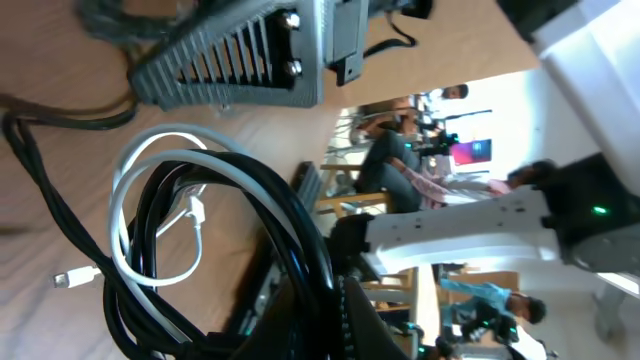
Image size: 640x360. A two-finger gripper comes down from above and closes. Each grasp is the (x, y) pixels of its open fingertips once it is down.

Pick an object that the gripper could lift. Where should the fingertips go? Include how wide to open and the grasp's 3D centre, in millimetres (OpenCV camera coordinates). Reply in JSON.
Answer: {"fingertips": [[16, 223], [106, 215]], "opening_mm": 53, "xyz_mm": [-172, 26, 216]}

